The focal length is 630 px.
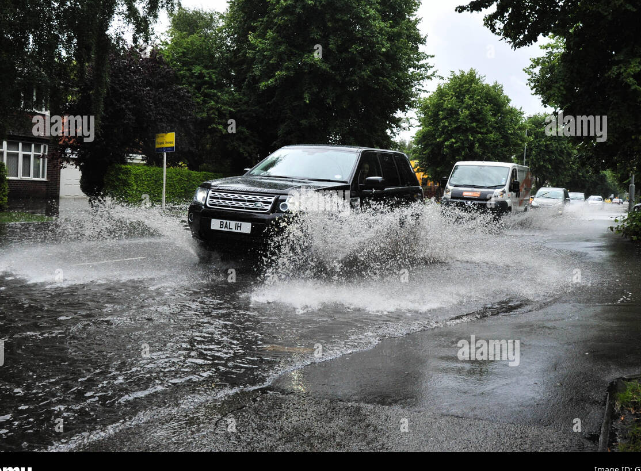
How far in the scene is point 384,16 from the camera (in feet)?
116

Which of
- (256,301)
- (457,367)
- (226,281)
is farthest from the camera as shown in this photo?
(226,281)

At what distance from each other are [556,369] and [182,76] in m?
35.4

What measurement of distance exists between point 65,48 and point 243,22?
18457 mm

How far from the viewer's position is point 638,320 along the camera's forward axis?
22.4ft

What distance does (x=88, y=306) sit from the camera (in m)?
6.62

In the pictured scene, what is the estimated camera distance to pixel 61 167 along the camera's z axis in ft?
98.3

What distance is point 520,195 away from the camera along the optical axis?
25412mm

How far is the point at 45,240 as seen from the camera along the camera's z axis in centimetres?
1281

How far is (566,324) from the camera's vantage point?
21.4 ft

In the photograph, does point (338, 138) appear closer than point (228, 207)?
No

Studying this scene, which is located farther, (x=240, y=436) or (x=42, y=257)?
(x=42, y=257)

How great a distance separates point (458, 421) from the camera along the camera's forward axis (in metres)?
3.67

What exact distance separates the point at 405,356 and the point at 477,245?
9880 mm

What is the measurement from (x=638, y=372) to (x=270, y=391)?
2.78 metres

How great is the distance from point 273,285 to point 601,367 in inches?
171

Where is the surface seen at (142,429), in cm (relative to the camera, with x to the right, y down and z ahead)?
(-97, 105, 344)

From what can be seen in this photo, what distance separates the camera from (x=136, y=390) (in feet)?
13.4

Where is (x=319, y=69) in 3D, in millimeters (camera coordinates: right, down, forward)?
(-43, -8338, 31657)

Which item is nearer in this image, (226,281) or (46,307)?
(46,307)

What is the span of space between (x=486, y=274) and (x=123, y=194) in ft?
71.4

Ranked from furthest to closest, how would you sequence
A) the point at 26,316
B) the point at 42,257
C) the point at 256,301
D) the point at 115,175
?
the point at 115,175
the point at 42,257
the point at 256,301
the point at 26,316

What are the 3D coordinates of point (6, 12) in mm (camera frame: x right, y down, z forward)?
(-8534, -6059, 17034)
